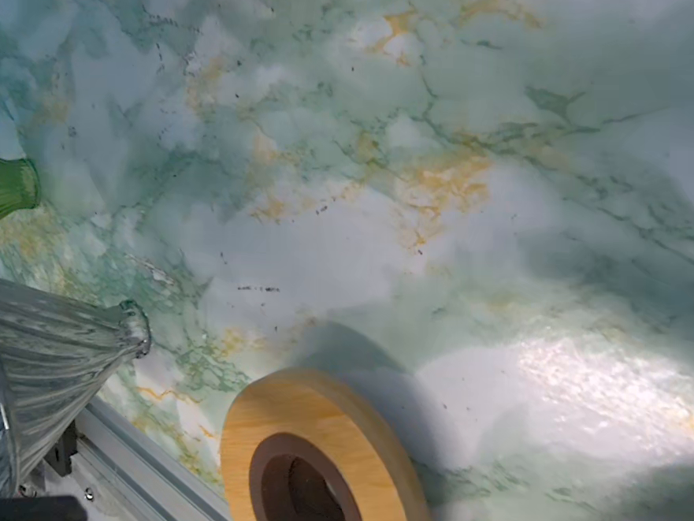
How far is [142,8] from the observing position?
25.2cm

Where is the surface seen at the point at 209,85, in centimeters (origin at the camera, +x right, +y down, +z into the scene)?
(-5.7, -6.9, 23.1)

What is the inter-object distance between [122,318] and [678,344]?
0.270 metres

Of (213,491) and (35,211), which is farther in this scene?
(35,211)

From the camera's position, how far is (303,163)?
0.667 feet

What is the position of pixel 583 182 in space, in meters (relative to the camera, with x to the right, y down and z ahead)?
(0.064, -0.019, 0.138)

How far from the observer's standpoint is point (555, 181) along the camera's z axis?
142mm

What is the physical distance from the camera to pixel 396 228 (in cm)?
18.0

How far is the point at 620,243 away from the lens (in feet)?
0.440

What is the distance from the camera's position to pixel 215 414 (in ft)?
0.896

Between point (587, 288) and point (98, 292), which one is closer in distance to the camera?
point (587, 288)

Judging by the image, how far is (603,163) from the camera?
13.4 cm

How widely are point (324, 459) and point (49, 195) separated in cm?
26.8

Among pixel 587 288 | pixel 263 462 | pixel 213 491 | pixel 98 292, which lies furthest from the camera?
pixel 98 292

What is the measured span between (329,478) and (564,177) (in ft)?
0.399

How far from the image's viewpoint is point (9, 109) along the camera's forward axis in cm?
36.7

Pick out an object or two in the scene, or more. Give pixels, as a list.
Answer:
- clear dripper [20, 371]

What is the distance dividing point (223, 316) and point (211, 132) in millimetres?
79
